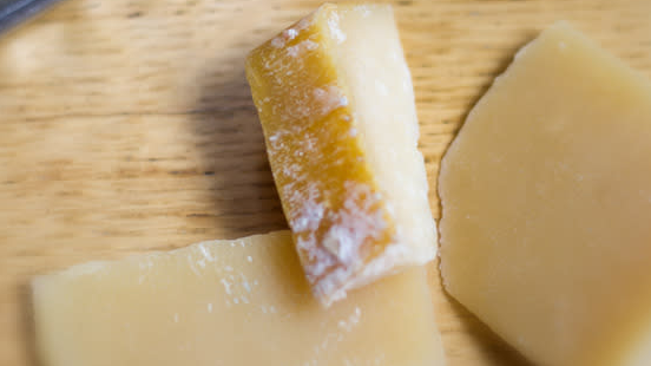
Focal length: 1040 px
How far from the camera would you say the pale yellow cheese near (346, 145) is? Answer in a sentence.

The pale yellow cheese near (346, 145) has a depth from the camera of 18.2 centimetres.

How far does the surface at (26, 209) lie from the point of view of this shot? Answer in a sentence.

The surface at (26, 209) lies at roughly 19.8 centimetres from the camera.

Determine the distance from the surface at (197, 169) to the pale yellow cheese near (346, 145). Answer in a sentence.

The direct distance between the surface at (197, 169) and the pale yellow cheese near (346, 145) works out to 3.6 centimetres.

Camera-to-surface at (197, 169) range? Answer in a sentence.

From the lens, the surface at (197, 169) is about 20.3 centimetres away.

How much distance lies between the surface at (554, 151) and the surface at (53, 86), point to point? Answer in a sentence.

The distance separating the surface at (554, 151) and the surface at (53, 86) is roughly 9.8 centimetres.

